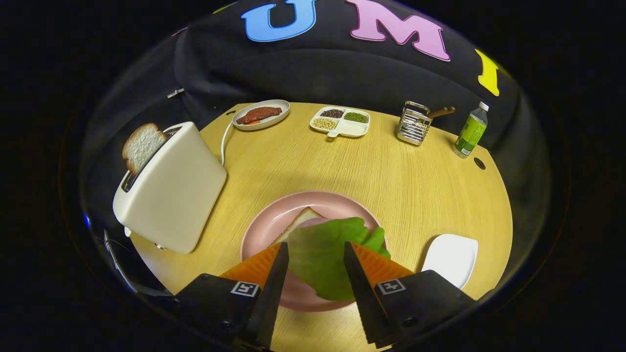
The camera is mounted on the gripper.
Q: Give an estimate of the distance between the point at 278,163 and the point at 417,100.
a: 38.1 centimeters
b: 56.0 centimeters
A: b
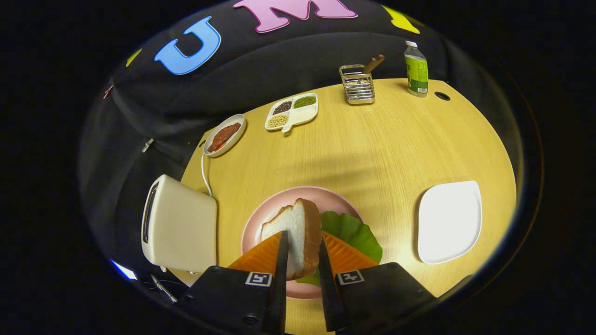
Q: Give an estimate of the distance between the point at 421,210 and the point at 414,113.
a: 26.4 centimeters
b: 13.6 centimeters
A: a
